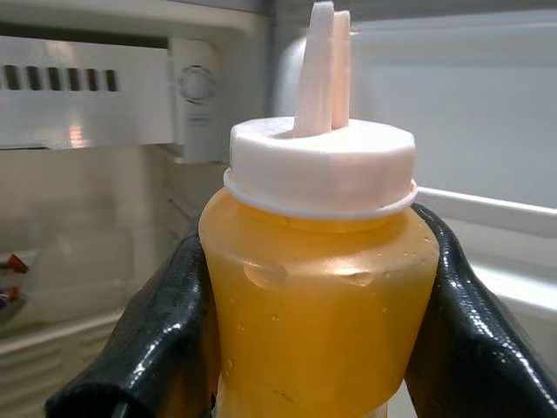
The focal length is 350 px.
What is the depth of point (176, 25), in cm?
29.6
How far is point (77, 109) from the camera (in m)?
0.304
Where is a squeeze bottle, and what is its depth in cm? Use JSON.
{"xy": [322, 256], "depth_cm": 5.7}
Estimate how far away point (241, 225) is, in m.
0.064
